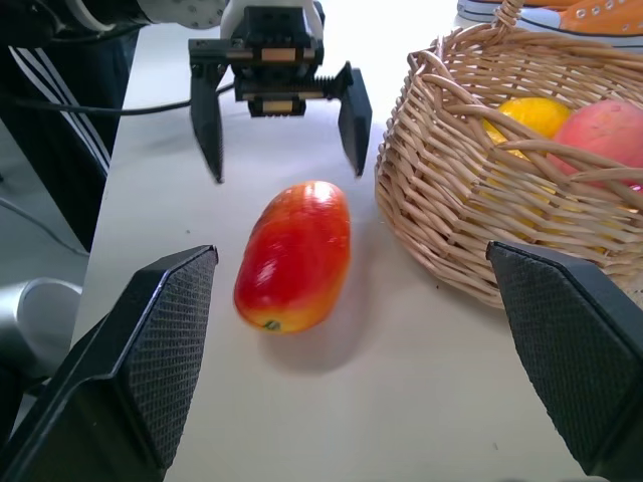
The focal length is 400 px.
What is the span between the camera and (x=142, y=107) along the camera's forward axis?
1.307 ft

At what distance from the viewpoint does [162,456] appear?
0.217ft

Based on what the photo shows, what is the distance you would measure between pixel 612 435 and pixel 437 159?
161 mm

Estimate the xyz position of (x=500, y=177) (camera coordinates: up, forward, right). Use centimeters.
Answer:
(2.9, 18.4, 8.6)

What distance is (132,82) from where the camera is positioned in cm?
42.9

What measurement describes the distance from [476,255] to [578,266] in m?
0.143

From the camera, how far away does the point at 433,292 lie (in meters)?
0.248

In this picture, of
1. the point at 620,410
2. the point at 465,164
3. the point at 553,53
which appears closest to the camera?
the point at 620,410

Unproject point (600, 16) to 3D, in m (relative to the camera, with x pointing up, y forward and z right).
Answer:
(0.294, 0.514, 0.373)

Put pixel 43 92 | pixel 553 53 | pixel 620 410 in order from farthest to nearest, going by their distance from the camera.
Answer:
pixel 43 92, pixel 553 53, pixel 620 410

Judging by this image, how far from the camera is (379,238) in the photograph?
27.8 centimetres

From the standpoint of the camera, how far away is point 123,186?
0.314 m

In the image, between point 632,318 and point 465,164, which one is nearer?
point 632,318

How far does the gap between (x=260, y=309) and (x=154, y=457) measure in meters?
0.139

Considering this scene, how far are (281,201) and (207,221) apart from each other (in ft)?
0.237

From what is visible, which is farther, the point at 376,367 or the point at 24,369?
the point at 24,369

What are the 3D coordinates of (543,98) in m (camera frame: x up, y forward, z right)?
(0.106, 0.293, 0.169)

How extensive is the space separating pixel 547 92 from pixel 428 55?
0.143 metres

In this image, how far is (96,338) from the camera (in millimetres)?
61

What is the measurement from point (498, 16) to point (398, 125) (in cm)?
12.9

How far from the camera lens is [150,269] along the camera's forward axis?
0.252 ft

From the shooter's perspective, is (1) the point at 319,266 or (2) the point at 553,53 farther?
(2) the point at 553,53

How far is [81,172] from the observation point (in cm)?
82.5
